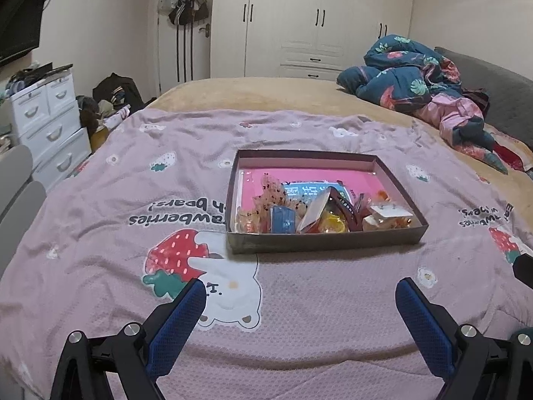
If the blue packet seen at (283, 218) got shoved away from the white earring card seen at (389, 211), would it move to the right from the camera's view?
no
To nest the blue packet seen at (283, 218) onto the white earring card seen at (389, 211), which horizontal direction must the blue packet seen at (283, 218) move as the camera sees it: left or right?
right
